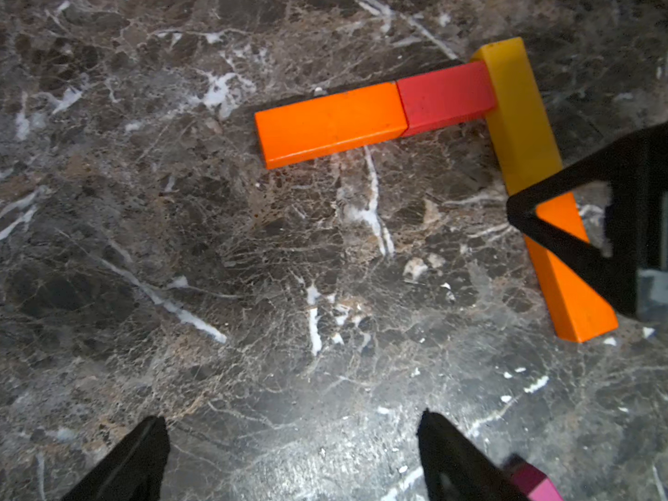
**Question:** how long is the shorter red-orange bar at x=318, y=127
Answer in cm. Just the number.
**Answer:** 8.9

